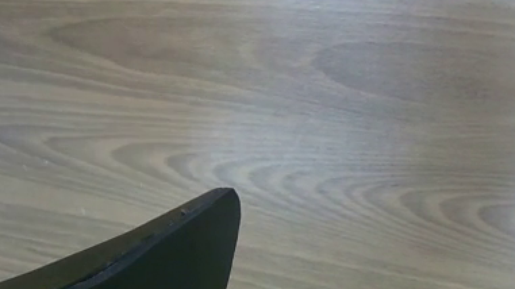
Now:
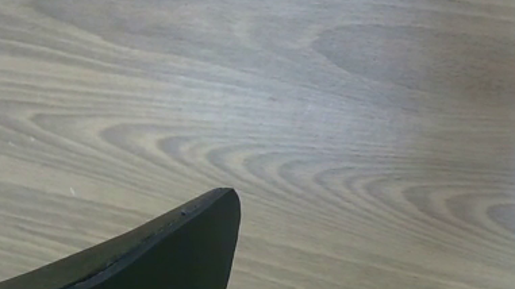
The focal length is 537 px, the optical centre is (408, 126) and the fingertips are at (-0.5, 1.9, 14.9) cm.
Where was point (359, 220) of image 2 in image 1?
[359, 226]
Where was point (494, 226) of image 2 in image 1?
[485, 227]
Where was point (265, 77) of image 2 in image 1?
[269, 94]
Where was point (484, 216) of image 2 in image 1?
[476, 218]
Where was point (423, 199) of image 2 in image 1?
[419, 203]
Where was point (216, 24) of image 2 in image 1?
[223, 47]
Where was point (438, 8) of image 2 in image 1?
[427, 25]
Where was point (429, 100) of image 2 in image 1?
[421, 110]
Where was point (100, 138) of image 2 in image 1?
[112, 158]
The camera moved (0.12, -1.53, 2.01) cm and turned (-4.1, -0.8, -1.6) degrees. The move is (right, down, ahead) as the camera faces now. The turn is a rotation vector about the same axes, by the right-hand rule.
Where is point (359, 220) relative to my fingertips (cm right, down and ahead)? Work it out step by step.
Match in image 1: (359, 226)
Lens distortion: small
Without the rotation = (359, 226) rotated by (4.1, 0.8, 1.6) degrees = (365, 185)
Parallax in y = 185 - 220 = -35 px
Pixels from centre = 185 - 126 = 59 px
Depth = (focal length * move down - pixels from centre * move ahead) / parallax = (537 * (-1.53) - 59 * 2.01) / (-35) = (-821.61 - 118.59) / (-35) = -940.2 / (-35) = 26.9 cm
Right of the camera = (x - centre x) * depth / focal length = (359 - 408) * 26.9 / 537 = -2.5 cm
Down from the camera = (y - centre y) * depth / focal length = (220 - 126) * 26.9 / 537 = 4.7 cm
From the fingertips = (right, down, depth) - fingertips = (-2.5, 4.7, 26.9) - (-0.5, 1.9, 14.9) = (-2.0, 2.8, 12.0) cm
Is that point where the fingertips would close? no
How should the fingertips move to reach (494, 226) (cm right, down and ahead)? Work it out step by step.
Match in image 1: (485, 227)
Lens distortion: small
Without the rotation = (485, 227) rotated by (4.1, 0.8, 1.6) degrees = (489, 190)
Parallax in y = 190 - 226 = -36 px
Pixels from centre = 190 - 126 = 64 px
Depth = (focal length * move down - pixels from centre * move ahead) / parallax = (537 * (-1.53) - 64 * 2.01) / (-36) = (-821.61 - 128.64) / (-36) = -950.25 / (-36) = 26.4 cm
Right of the camera = (x - centre x) * depth / focal length = (494 - 408) * 26.4 / 537 = 4.2 cm
Down from the camera = (y - centre y) * depth / focal length = (226 - 126) * 26.4 / 537 = 4.9 cm
From the fingertips = (right, down, depth) - fingertips = (4.2, 4.9, 26.4) - (-0.5, 1.9, 14.9) = (4.7, 3.0, 11.5) cm
Is that point where the fingertips would close? no
